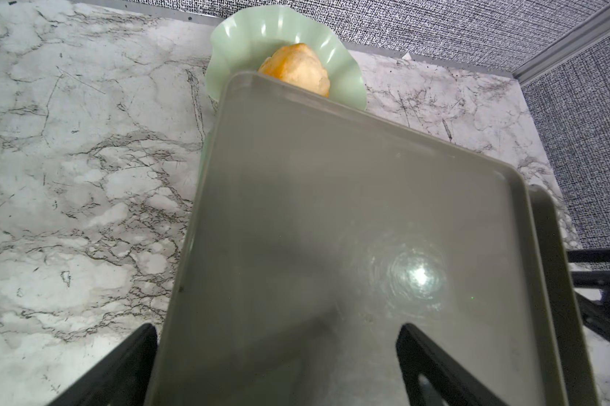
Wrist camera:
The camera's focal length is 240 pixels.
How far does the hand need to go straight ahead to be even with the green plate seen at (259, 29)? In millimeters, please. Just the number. 341
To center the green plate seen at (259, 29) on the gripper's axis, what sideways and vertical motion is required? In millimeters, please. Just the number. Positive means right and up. (-16, +128)
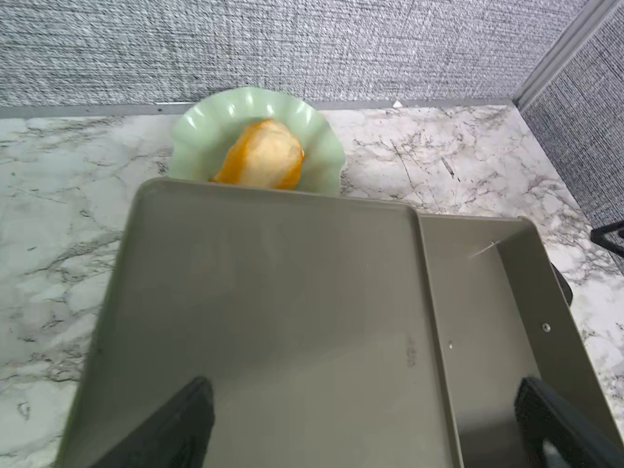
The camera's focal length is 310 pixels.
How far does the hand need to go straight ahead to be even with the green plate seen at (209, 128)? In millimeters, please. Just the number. 369
